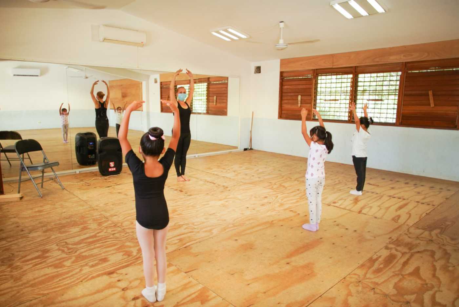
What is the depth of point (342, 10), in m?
5.12
